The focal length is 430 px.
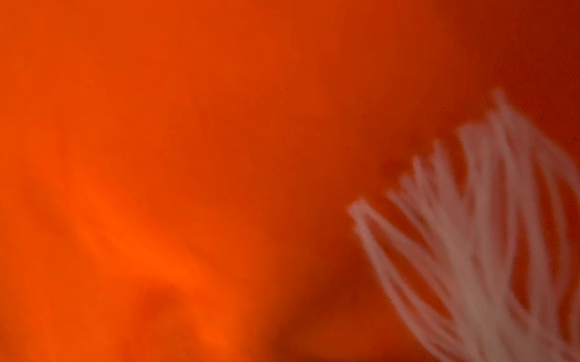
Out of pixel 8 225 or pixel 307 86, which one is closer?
pixel 307 86

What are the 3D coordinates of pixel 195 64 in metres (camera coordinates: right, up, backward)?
(-0.016, 0.019, -0.078)

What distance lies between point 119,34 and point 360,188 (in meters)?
0.053

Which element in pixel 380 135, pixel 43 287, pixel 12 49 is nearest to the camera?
pixel 380 135

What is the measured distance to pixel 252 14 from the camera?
0.071 m

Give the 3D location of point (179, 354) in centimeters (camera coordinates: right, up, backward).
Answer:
(-2.8, -4.3, -10.8)

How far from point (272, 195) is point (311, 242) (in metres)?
0.012

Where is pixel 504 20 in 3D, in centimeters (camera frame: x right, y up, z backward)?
(2.9, 2.0, -6.0)

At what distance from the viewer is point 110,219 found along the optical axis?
0.099m

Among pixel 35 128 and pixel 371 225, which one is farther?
pixel 35 128

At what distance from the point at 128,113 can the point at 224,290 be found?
0.134 ft

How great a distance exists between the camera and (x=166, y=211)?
92mm

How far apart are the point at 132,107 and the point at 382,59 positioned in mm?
50

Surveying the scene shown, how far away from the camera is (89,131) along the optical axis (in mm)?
94

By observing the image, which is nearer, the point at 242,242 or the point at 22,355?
the point at 242,242

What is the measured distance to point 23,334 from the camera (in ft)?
0.410

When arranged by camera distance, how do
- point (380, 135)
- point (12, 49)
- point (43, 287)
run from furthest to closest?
point (43, 287) > point (12, 49) > point (380, 135)

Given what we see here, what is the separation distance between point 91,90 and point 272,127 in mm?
41

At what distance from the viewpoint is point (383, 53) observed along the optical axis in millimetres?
66

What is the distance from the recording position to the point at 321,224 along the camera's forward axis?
0.081m

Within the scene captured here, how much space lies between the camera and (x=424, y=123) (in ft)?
0.223

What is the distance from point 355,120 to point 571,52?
0.031 meters

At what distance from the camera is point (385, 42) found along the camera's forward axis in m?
0.066
